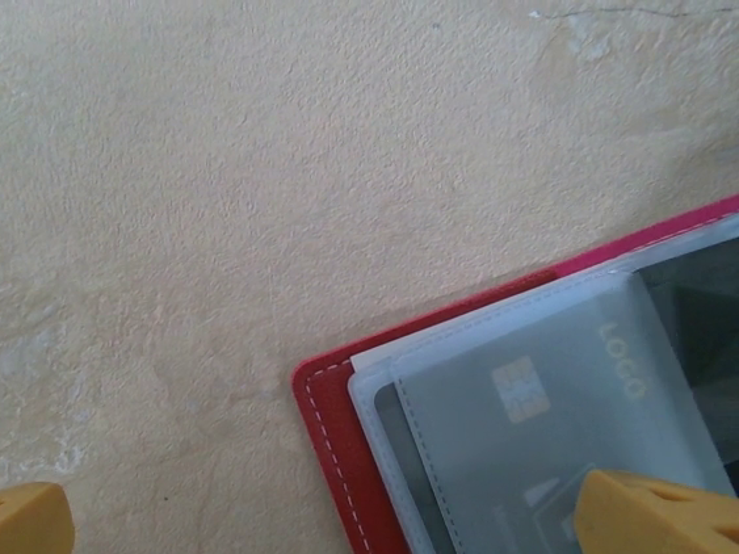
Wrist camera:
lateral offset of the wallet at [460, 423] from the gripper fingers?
0.027 metres to the right, more or less.
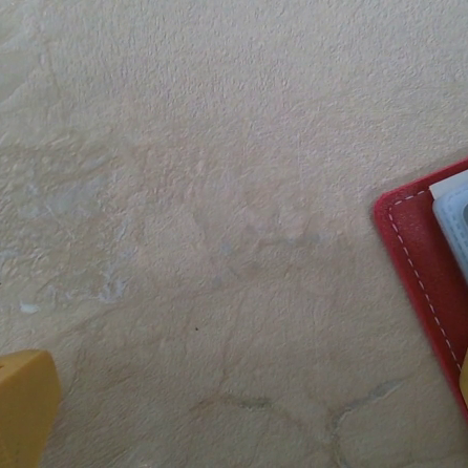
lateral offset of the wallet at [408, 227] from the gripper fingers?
0.037 metres to the right, more or less.
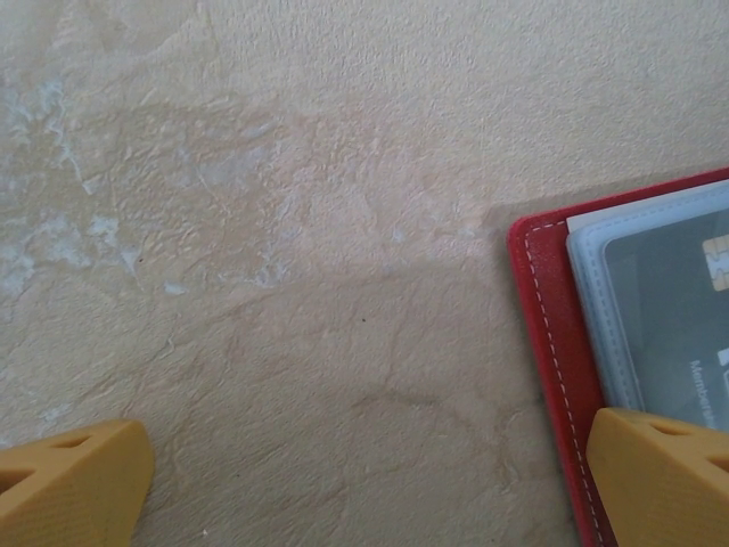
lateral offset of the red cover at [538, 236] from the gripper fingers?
0.037 metres to the right, more or less.
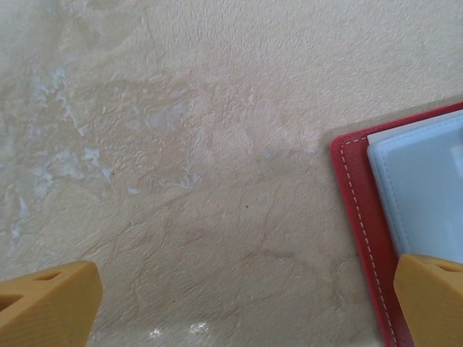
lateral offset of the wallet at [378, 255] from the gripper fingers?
0.048 metres to the right, more or less.
